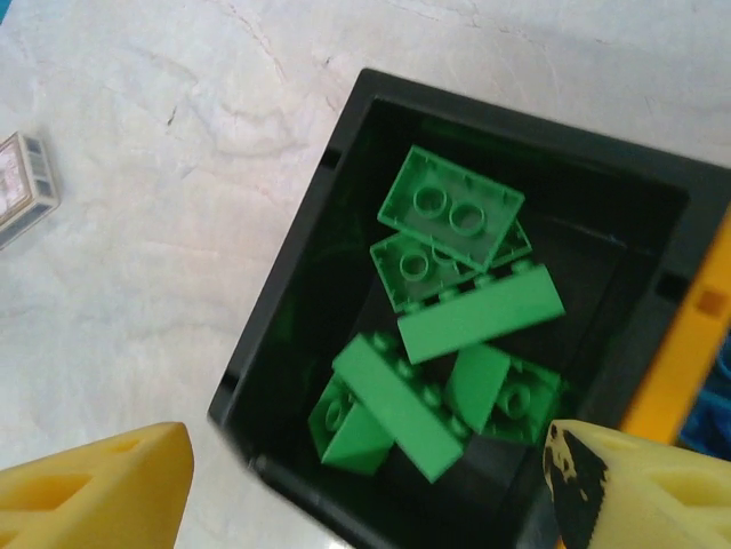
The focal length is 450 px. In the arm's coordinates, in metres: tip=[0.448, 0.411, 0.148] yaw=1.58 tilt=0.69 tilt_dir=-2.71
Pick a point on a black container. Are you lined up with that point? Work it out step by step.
Black container: pixel (620, 216)
Spot straight below the gripper: (446, 396)
Gap right in the picture: about 0.069 m
Gap up in the picture: about 0.066 m
Picture right, in the arm's axes = (cos(yaw), sin(yaw)) = (cos(1.58), sin(1.58)) = (-0.009, 1.000)
Picture up, in the arm's axes = (-sin(yaw), cos(yaw)) = (-1.000, -0.009)
Move = gap right * picture right + gap up * picture up = 0.069 * (-0.009, 1.000) + 0.066 * (-1.000, -0.009) = (-0.067, 0.068) m
Target = tip + move = (0.448, 0.411) + (-0.067, 0.068) = (0.381, 0.479) m
Distance to move = sqrt((-0.067)^2 + 0.068^2) = 0.095 m
Lined up (within 0.02 m)? 0.095 >= 0.02, so no
